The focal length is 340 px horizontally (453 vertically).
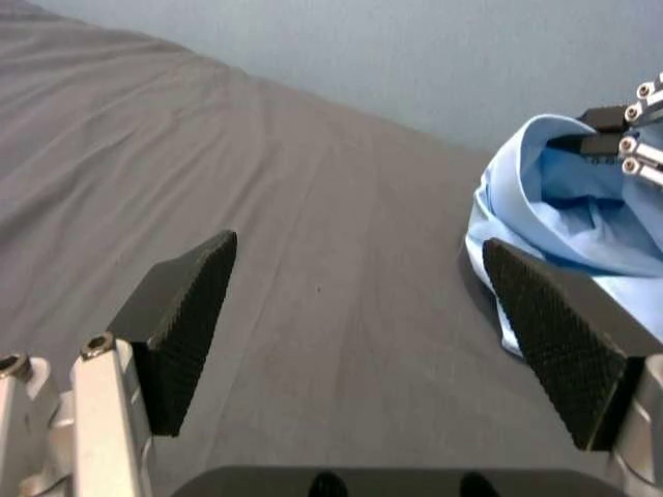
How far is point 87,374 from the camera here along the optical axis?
2.71 inches

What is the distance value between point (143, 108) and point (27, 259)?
235 mm

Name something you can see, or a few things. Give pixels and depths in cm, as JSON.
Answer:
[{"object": "bare seat", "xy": [310, 207], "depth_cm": 36.6}, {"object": "shirt", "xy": [580, 217], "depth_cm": 33.4}]

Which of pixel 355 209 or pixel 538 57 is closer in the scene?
pixel 355 209

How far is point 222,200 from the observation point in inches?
13.66

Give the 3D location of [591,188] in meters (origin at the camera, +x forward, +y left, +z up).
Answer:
(0.330, -0.260, 0.047)

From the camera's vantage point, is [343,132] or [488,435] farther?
[343,132]

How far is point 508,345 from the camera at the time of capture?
0.28m

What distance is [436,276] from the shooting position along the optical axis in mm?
329

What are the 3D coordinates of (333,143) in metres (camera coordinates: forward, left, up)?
(0.473, -0.006, 0.114)

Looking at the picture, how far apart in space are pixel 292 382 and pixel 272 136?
0.29 meters

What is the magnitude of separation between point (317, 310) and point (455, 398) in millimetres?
117

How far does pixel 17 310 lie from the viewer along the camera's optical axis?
0.764ft

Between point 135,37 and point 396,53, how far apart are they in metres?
0.48

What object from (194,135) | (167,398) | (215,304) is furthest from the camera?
(194,135)

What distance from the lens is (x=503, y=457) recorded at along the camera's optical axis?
0.23 meters

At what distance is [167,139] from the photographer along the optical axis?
0.40 metres

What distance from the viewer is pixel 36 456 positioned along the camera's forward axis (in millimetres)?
69
